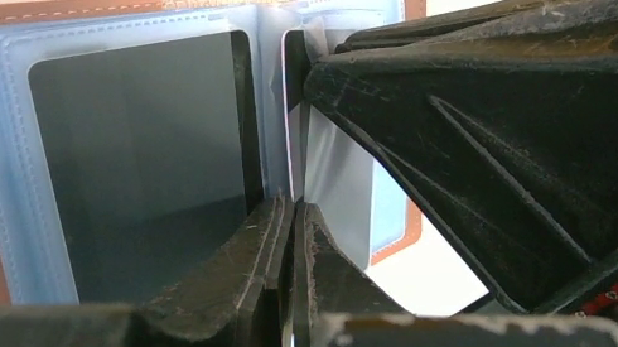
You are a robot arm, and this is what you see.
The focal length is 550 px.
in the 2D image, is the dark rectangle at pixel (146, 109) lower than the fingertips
no
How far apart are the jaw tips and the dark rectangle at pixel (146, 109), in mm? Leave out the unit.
47
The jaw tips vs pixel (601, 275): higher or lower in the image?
higher
